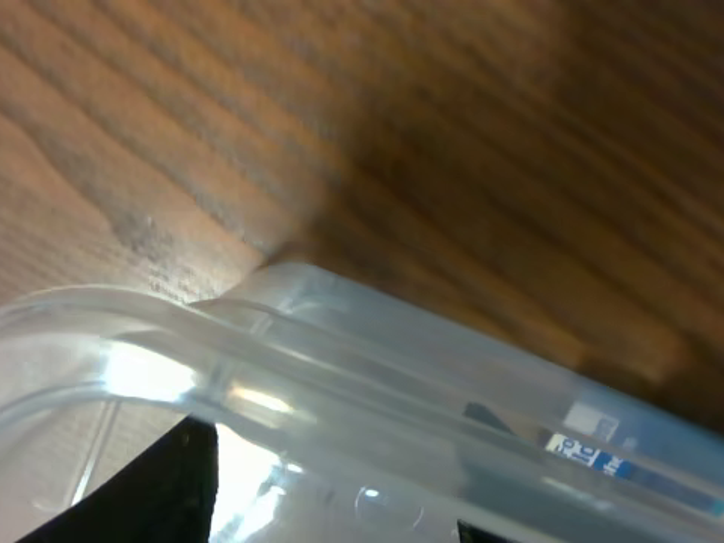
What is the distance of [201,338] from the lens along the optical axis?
0.140 meters

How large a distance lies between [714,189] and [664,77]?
0.108ft

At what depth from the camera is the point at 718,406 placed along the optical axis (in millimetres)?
146

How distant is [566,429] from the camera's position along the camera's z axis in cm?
14.3

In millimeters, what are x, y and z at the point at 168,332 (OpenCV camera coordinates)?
(-57, 18, 140)

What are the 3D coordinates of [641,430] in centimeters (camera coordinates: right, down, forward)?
(8.0, 4.6, 14.4)

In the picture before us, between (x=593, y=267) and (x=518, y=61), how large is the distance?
5.9 cm

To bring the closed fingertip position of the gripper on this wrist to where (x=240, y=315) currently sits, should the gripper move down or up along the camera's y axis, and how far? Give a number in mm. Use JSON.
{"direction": "up", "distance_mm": 22}

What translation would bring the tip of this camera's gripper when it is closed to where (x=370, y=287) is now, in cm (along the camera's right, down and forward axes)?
(0.7, -3.0, 4.3)

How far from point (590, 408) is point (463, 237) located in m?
0.061

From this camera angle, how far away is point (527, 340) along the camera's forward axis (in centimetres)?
14.2

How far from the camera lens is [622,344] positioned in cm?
14.2

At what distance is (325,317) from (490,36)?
0.283 feet

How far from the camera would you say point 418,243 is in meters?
0.136

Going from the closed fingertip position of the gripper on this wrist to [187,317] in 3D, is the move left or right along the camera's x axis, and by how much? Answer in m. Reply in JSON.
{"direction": "left", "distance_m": 0.045}

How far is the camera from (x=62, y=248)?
0.135m

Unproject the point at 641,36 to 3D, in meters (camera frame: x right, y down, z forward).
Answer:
(0.071, -0.060, 0.128)

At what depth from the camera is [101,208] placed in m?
0.133

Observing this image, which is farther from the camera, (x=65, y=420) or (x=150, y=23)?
(x=65, y=420)

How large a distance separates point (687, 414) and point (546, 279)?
5.9 centimetres

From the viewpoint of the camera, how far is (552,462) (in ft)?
0.473

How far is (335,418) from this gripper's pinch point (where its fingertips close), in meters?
0.049

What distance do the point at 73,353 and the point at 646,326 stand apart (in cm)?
16.7
